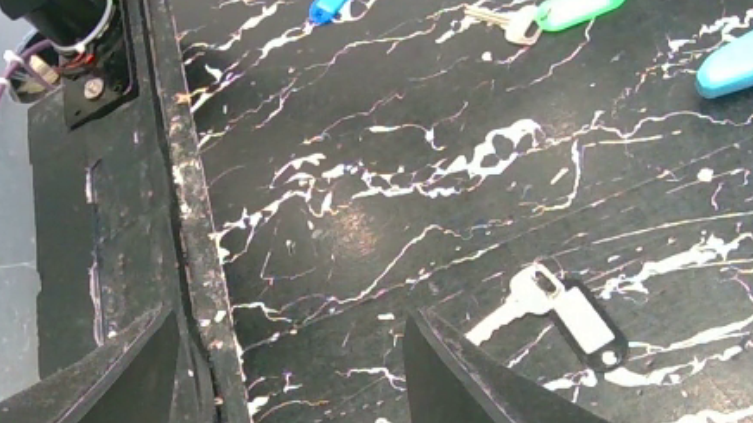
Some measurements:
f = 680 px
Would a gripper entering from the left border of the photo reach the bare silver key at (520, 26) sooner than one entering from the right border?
no

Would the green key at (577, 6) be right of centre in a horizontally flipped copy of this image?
no

